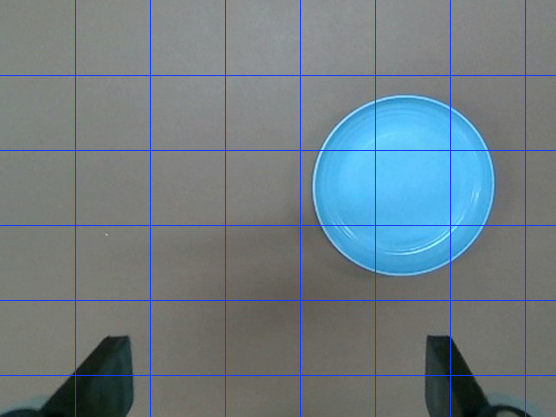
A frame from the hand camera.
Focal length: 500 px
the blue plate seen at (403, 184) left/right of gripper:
right
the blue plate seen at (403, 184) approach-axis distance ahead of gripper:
39.3 centimeters
